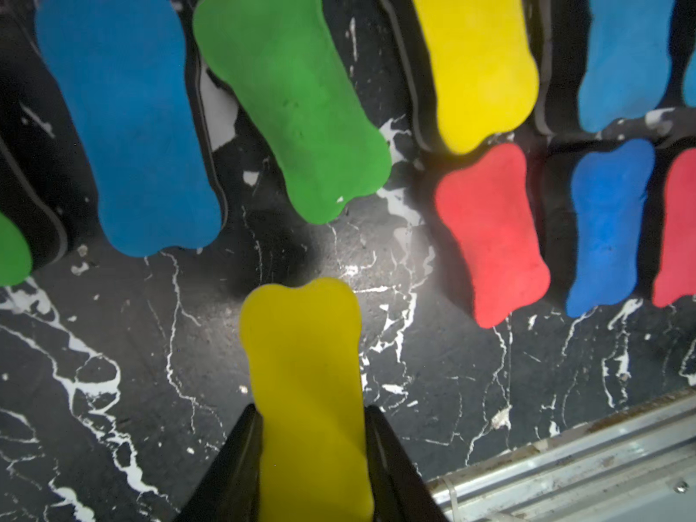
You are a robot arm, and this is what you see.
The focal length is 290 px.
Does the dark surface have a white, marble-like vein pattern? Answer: Yes, the dark surface has white, marble-like veins.
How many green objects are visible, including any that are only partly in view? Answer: There are two green objects visible.
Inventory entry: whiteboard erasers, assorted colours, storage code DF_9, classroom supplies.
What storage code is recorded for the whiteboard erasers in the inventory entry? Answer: DF_9
What distance separates the red eraser near (490, 234) from the camera? Roughly is fine. Say it as you would aloud. Answer: One hundred twenty-two millimetres
I need to know: is the spot at (148, 263) nearer the camera than the green eraser near (296, 112) is? Write 1 for yes and 0 for no. Answer: 0
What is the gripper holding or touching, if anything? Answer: The gripper is holding a yellow, bone-shaped eraser.
Report the depth value at the yellow eraser near (305, 356). Roughly is fine. Say it as you would aloud. Answer: Eighty-five millimetres
